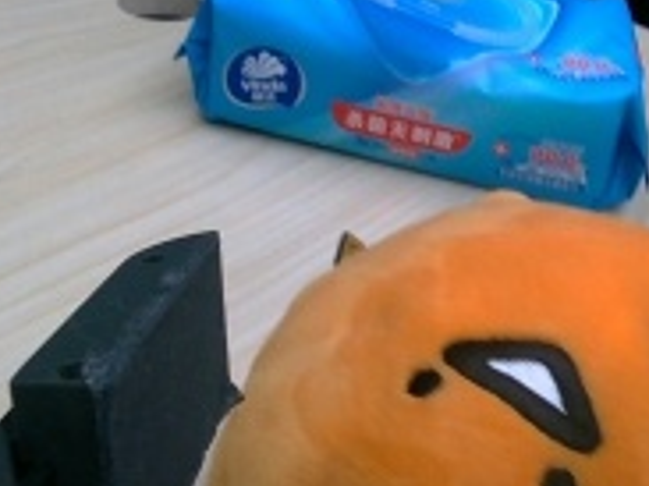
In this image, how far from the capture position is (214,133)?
0.357 metres

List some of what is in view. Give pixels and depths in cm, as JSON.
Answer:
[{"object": "round blue logo", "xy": [267, 76], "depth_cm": 33.2}]

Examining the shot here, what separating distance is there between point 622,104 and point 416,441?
233 millimetres

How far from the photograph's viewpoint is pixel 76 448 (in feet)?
0.230

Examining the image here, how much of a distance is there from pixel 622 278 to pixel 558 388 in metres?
0.031

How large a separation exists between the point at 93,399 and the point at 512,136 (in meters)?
0.274

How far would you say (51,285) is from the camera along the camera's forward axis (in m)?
0.276

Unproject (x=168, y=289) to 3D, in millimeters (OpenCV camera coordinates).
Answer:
(-17, 5, 86)

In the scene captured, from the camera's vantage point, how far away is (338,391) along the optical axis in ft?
0.425

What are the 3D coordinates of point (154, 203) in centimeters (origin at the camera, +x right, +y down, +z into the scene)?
(-6.6, -1.6, 31.4)

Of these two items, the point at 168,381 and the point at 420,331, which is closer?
the point at 168,381

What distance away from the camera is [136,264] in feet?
0.302

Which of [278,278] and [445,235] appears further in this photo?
[278,278]

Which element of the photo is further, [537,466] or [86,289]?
[86,289]

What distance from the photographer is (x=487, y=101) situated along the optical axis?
1.020ft

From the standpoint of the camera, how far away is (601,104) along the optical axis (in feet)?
0.997

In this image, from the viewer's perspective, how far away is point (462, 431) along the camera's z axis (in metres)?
0.116
